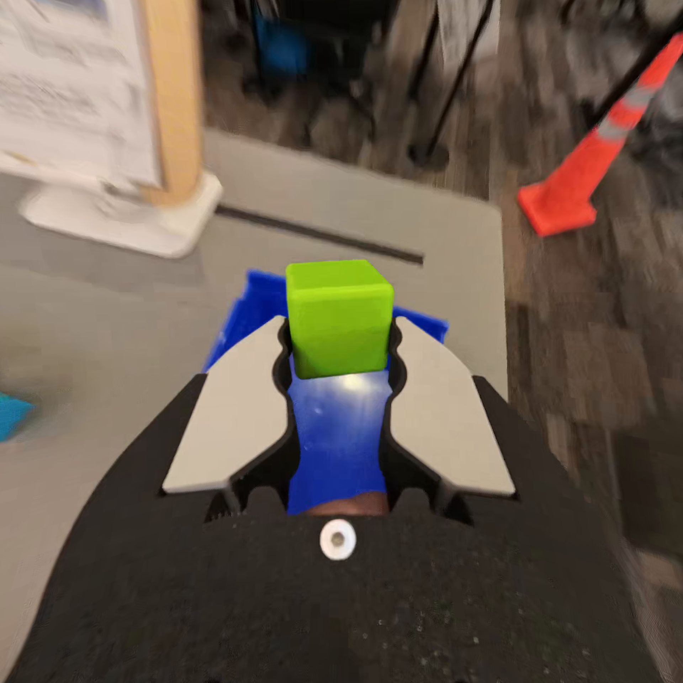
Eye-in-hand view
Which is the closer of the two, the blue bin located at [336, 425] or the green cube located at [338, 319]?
green cube
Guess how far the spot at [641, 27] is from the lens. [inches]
111.4
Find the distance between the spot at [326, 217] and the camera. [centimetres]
46.3
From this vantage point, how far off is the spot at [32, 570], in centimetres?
25.7
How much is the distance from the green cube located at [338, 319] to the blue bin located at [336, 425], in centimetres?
25.0
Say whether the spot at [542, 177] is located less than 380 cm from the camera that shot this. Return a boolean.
true
